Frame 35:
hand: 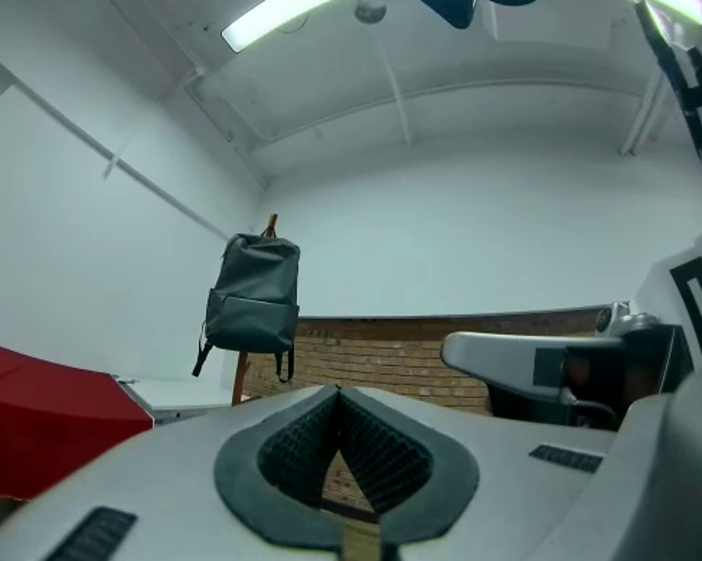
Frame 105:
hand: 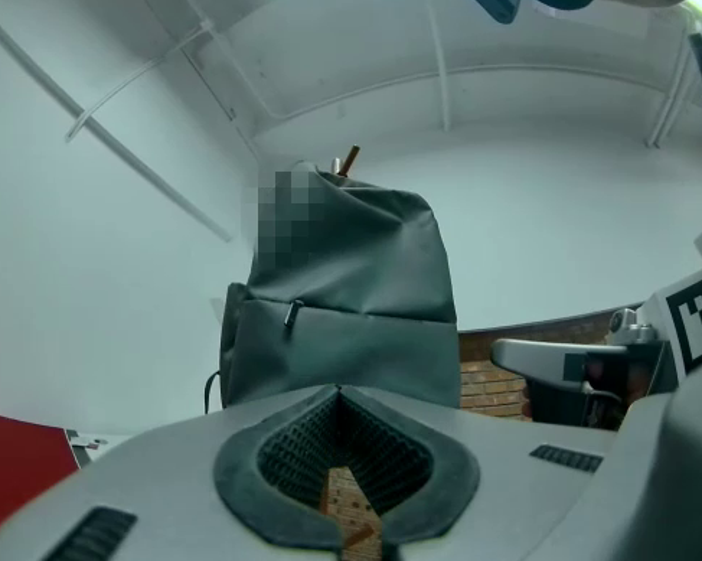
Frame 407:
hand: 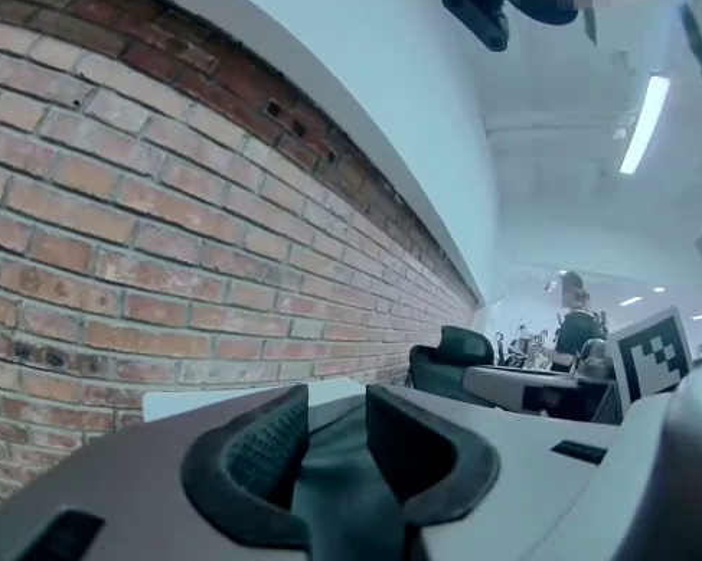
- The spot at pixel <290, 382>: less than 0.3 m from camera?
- No.
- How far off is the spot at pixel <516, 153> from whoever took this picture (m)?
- About 1.99 m.
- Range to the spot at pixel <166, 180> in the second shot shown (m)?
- About 1.01 m.
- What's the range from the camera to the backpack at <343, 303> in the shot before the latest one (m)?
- About 0.23 m.
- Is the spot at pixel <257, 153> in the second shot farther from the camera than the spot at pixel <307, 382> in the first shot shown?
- Yes.
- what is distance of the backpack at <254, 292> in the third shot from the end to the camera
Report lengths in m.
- About 0.69 m.
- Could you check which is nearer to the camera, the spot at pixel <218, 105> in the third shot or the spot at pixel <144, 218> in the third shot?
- The spot at pixel <144, 218> in the third shot.
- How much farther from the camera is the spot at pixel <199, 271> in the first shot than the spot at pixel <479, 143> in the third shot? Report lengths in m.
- 0.23 m.
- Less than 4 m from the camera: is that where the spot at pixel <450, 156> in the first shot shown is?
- Yes.
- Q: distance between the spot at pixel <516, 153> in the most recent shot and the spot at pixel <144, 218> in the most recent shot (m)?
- About 3.16 m.
